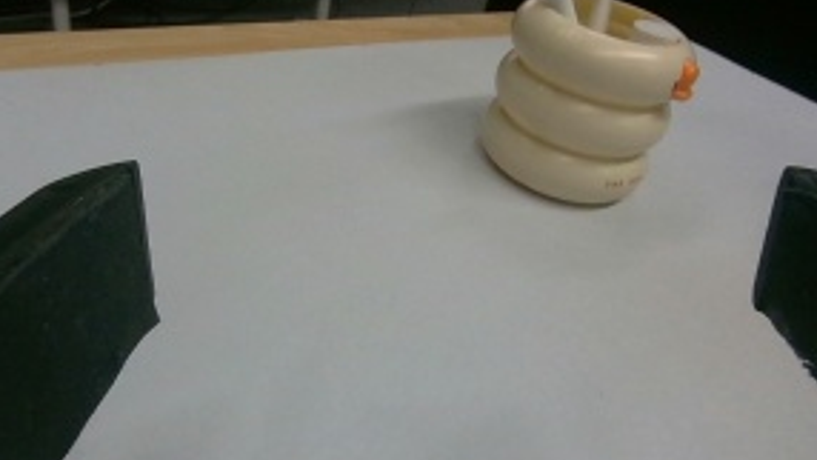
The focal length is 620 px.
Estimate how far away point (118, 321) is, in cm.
7.9
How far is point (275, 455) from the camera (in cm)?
19.7
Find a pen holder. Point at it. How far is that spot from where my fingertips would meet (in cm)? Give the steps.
Where the fingertips would meet: pixel (451, 200), depth ≈ 11.2 cm
Pen holder: pixel (589, 84), depth ≈ 31.5 cm
Forward = object depth - fingertip depth = 31.5 - 11.2 = 20.3 cm
Right of the fingertips ≈ 9.0 cm
Down from the fingertips ≈ -4.7 cm
Straight-line distance = √(forward² + right² + down²) = √(20.3² + 9.0² + (-4.7)²) = 22.7 cm
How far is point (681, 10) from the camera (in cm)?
108.9
